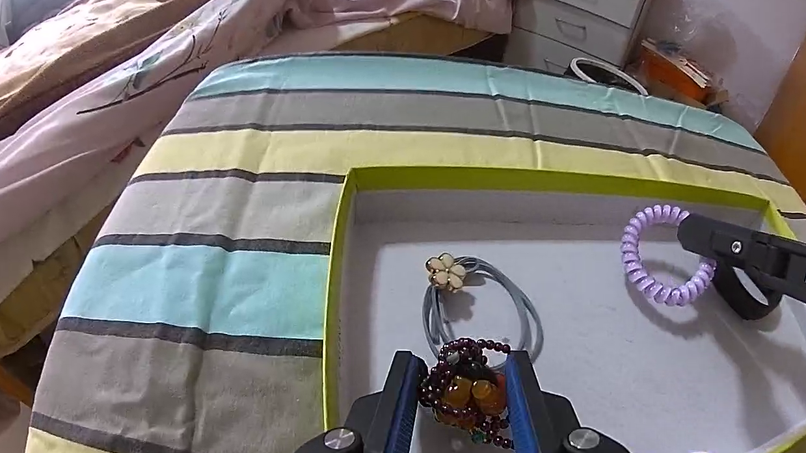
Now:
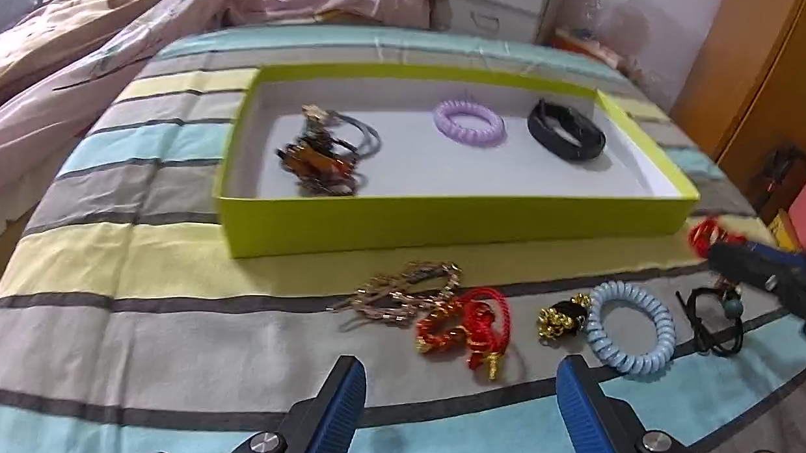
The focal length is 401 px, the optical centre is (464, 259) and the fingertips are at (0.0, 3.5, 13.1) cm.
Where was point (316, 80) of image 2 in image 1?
[432, 191]
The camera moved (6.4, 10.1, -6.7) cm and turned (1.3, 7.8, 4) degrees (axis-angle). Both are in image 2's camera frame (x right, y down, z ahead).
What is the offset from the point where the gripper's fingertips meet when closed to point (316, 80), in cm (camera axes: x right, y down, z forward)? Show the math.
Match in image 1: (432, 191)
Lens distortion: too large to triangulate
Estimated depth ≈ 25.0 cm
Right of the camera ≈ -10.5 cm
Down from the camera ≈ -12.7 cm
Offset = (right, down, depth) - fingertips = (-10.5, -12.7, 25.0) - (0.0, 3.5, 13.1) = (-10.5, -16.2, 11.9) cm
Would closing now pinch that exact spot? no
